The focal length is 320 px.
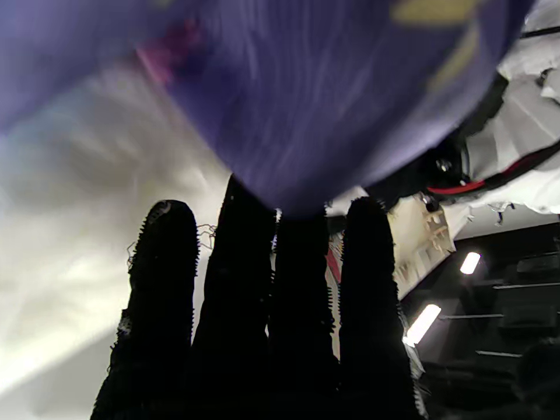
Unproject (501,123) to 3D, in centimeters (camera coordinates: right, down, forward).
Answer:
(16.7, -6.5, 23.5)

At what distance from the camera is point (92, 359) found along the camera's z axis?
618 mm

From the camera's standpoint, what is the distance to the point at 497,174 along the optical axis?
9.06 inches

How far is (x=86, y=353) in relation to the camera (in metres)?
0.614

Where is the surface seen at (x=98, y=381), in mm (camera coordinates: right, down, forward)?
(-348, 329, 615)

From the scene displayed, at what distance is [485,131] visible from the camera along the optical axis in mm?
237

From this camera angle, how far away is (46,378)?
0.541 metres

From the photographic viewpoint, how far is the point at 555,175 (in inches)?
8.70

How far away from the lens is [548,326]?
138.34 inches

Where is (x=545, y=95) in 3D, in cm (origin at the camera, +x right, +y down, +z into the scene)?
(19.8, -8.5, 23.0)

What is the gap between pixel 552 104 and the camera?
0.739ft

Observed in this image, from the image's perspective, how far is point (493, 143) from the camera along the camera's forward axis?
0.232 metres
